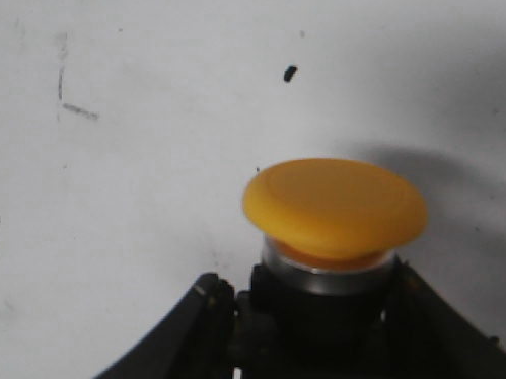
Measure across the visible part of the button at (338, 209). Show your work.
True size ≈ 4.0 cm
Edge pixels: (243, 209), (426, 209)
Size in pixels = 426 − 243 = 183 px
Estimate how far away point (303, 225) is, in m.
0.095
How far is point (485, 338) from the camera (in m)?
0.082
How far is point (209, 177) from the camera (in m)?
0.182
